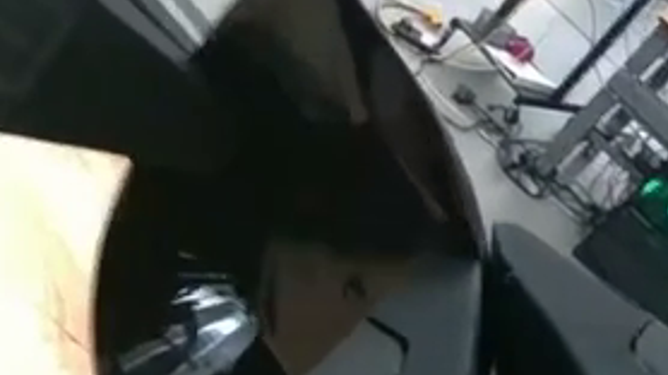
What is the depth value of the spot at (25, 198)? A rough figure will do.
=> 46 cm
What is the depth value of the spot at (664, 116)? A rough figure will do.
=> 277 cm
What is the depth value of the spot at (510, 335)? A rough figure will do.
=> 9 cm
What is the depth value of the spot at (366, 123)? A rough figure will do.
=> 11 cm
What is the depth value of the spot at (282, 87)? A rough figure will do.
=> 12 cm
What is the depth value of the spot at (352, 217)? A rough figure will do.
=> 12 cm
